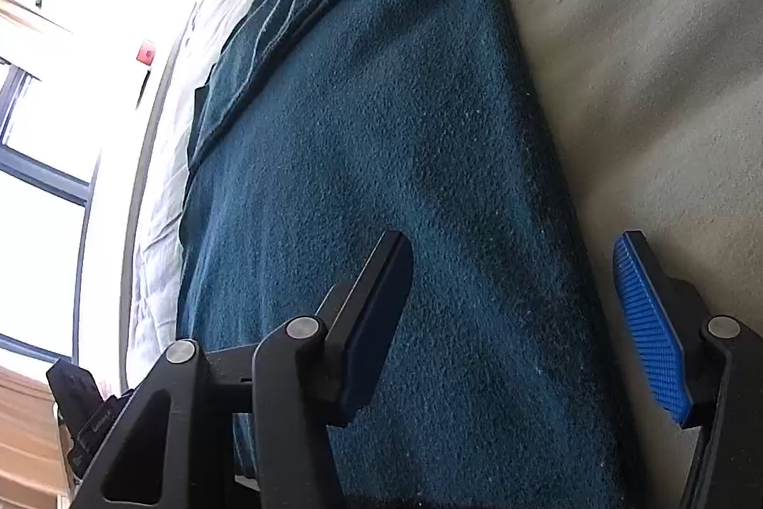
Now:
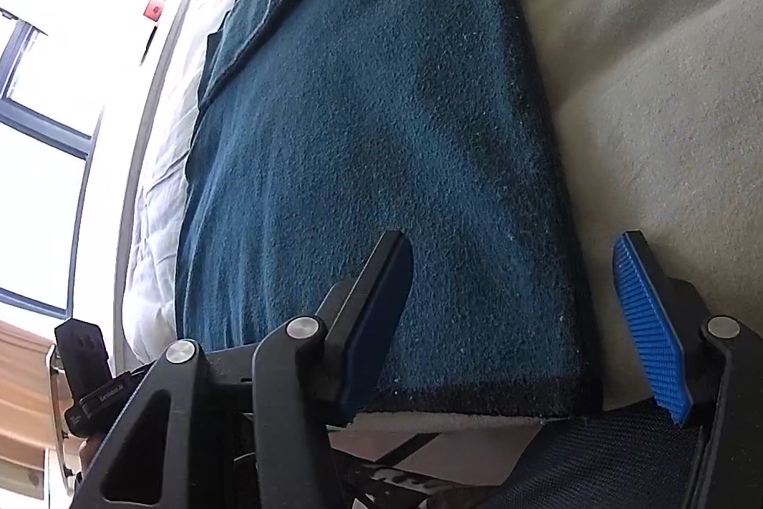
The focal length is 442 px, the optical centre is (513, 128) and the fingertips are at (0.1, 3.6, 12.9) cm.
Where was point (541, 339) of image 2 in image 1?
[580, 479]
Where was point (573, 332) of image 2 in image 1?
[617, 478]
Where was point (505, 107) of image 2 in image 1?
[522, 209]
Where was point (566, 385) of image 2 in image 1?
out of view
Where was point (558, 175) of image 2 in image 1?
[592, 299]
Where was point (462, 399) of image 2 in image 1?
out of view
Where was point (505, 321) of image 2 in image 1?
[537, 454]
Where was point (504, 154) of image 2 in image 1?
[524, 267]
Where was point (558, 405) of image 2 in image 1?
out of view
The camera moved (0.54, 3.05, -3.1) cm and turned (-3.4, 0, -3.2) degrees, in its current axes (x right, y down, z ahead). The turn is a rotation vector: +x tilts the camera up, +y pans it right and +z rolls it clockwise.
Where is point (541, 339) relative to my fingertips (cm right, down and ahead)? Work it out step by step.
In image 1: (580, 479)
Lens distortion: too large to triangulate
Depth ≈ 15.3 cm
Right of the camera ≈ 1.1 cm
Down from the camera ≈ 8.0 cm
From the fingertips = (right, down, depth) − fingertips = (1.1, 8.0, 15.3) − (0.1, 3.6, 12.9) = (1.0, 4.4, 2.4) cm
Between the fingers? no
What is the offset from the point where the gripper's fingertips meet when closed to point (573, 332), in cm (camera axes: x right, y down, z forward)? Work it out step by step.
In image 1: (617, 478)
Lens distortion: too large to triangulate
Depth ≈ 14.8 cm
Right of the camera ≈ 2.2 cm
Down from the camera ≈ 7.5 cm
From the fingertips = (right, down, depth) − fingertips = (2.2, 7.5, 14.8) − (0.1, 3.6, 12.9) = (2.1, 3.9, 1.9) cm
Between the fingers? no
